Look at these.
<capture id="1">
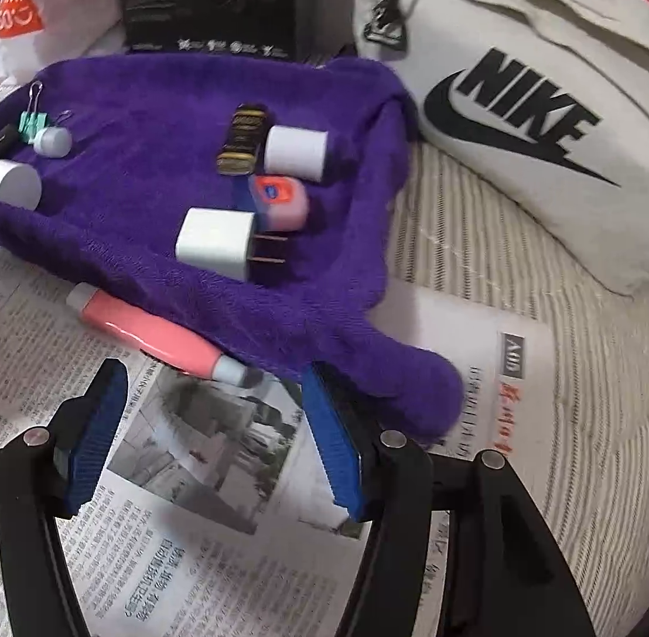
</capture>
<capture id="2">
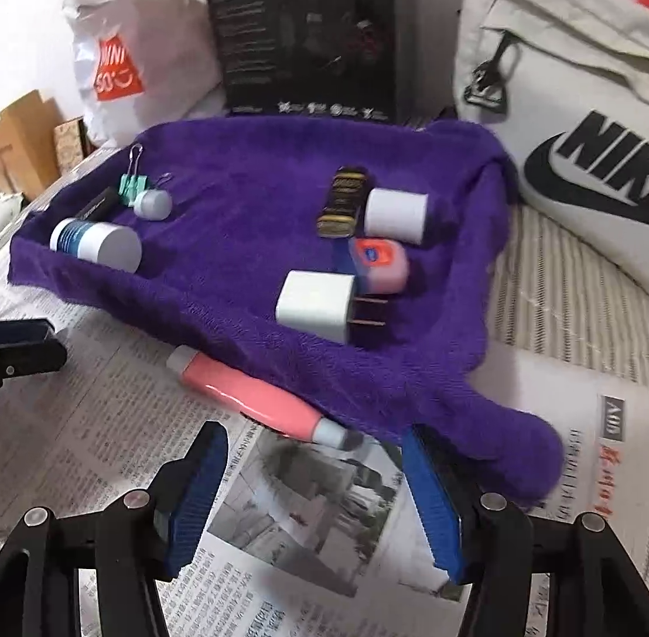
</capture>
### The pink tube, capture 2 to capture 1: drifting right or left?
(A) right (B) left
B

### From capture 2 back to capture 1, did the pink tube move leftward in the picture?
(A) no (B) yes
B

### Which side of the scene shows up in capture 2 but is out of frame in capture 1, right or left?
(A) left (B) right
A

